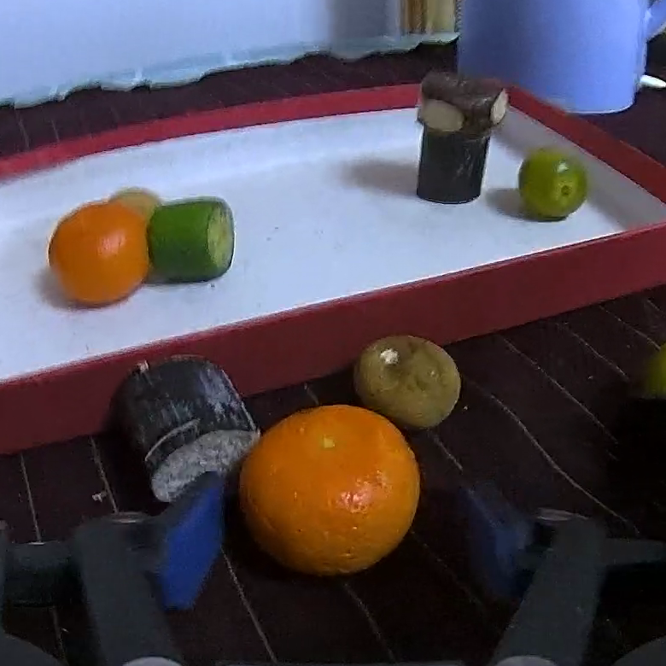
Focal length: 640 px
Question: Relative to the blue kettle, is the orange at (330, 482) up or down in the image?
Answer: Down

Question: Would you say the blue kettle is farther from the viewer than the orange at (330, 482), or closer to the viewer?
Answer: Farther

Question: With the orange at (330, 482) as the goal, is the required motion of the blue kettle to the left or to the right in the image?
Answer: Left

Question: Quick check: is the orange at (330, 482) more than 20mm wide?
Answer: Yep

